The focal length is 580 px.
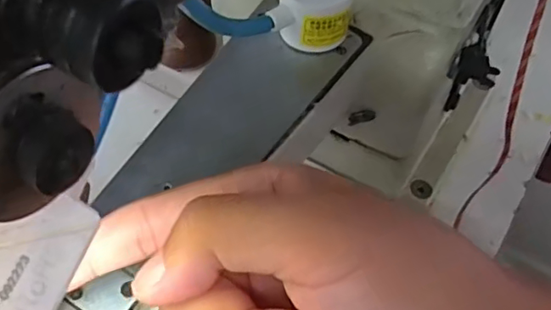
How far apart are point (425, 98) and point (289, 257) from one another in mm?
206

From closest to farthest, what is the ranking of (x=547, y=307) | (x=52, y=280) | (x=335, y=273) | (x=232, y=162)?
1. (x=52, y=280)
2. (x=335, y=273)
3. (x=547, y=307)
4. (x=232, y=162)

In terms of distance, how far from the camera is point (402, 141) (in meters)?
0.363

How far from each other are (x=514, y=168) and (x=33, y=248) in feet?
1.325

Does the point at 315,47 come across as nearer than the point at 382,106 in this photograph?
Yes

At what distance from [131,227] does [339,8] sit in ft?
0.501

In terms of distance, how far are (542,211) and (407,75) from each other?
0.416 m

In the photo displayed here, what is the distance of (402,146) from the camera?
1.200 ft

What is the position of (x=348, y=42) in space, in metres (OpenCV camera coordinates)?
(0.037, -0.058, 0.301)

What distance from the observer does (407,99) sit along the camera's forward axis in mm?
339

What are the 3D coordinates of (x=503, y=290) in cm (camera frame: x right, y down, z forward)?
(6.6, 4.0, 17.5)

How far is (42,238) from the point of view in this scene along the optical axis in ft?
0.365

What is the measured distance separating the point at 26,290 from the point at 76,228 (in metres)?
0.016

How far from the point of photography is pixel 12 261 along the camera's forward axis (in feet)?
0.348

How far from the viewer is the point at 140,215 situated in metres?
0.191

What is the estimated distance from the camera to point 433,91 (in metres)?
0.331

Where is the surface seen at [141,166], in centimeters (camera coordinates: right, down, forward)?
(-6.0, 0.5, 25.5)

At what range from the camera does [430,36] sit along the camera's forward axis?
1.034ft

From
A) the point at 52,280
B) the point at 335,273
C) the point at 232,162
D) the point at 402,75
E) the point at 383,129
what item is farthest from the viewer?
the point at 383,129

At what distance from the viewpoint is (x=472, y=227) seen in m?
0.416

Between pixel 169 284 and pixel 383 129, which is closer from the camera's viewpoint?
pixel 169 284

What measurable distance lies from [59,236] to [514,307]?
0.430 feet

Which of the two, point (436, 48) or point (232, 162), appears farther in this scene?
point (436, 48)
